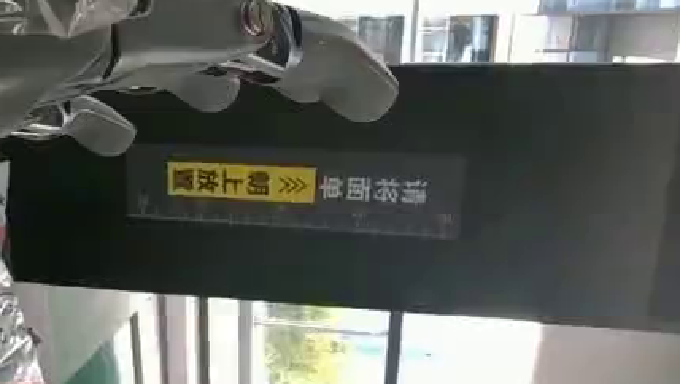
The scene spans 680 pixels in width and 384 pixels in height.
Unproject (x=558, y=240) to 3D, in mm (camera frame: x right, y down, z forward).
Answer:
(120, 29, 407)

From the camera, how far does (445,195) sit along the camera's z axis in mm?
409

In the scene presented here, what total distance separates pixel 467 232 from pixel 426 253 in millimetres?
26

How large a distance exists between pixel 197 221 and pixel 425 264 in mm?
142

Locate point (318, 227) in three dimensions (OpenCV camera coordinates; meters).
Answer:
(-0.014, 0.022, 0.419)

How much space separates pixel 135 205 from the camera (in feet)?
1.403

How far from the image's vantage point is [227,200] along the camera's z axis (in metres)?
0.422

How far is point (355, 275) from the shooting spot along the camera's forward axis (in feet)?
1.381

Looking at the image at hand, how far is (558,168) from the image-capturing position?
0.401m

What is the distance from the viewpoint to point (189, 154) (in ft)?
1.374

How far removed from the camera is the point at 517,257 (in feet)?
1.345

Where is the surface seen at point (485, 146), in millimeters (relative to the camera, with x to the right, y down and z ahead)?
(78, -24, 403)

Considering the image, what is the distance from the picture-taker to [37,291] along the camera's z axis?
49.3 centimetres

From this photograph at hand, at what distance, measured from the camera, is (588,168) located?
0.400 meters
